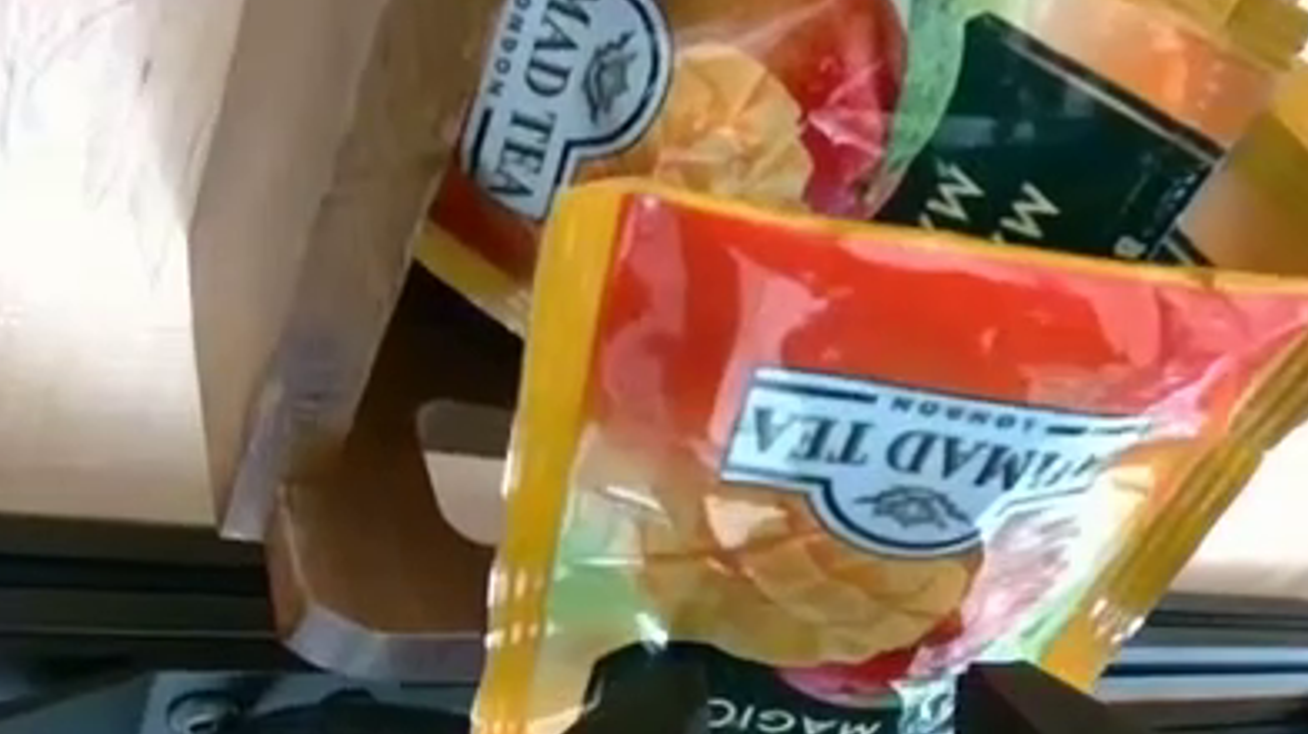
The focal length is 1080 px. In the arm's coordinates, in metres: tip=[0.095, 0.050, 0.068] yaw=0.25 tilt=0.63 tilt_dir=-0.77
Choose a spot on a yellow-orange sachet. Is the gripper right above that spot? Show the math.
Yellow-orange sachet: pixel (889, 462)
Going straight down, the gripper lands at: (831, 680)
Error right in the image ≈ 0.005 m
Error up in the image ≈ 0.025 m
Image right, in the arm's axes = (cos(yaw), sin(yaw)) = (cos(0.25), sin(0.25)) = (0.969, 0.247)
Image up, in the arm's axes = (-sin(yaw), cos(yaw)) = (-0.247, 0.969)
Move = error right × image right + error up × image up = 0.005 × (0.969, 0.247) + 0.025 × (-0.247, 0.969) = (-0.001, 0.025) m
New position = tip + move = (0.095, 0.050) + (-0.001, 0.025) = (0.094, 0.075) m
Length of the move = √((-0.001)² + 0.025²) = 0.025 m
Lined up (within 0.02 m)? 0.025 ≥ 0.02, so no
